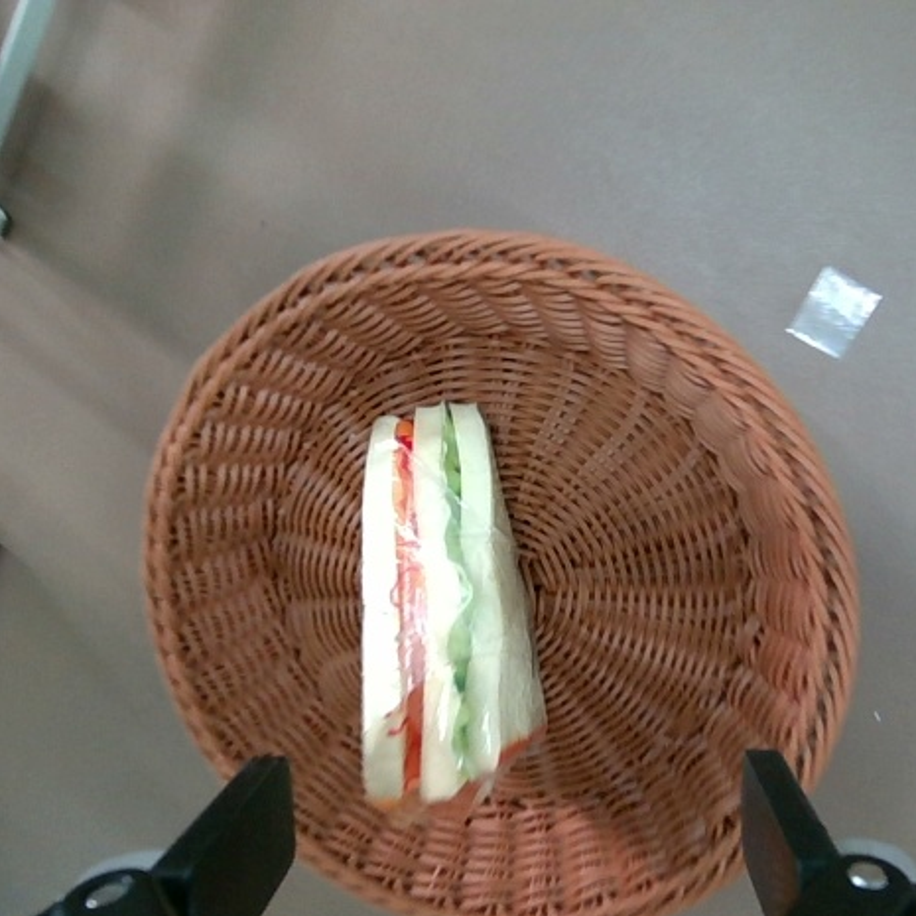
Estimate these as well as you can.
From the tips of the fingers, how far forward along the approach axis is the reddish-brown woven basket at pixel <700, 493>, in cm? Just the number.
16.5

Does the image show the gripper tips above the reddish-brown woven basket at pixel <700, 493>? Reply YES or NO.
NO

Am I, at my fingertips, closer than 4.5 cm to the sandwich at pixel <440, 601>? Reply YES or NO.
NO

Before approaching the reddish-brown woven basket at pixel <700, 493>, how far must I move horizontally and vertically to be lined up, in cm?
right: 6.8 and up: 2.1

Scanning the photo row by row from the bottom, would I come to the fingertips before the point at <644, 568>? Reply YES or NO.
YES

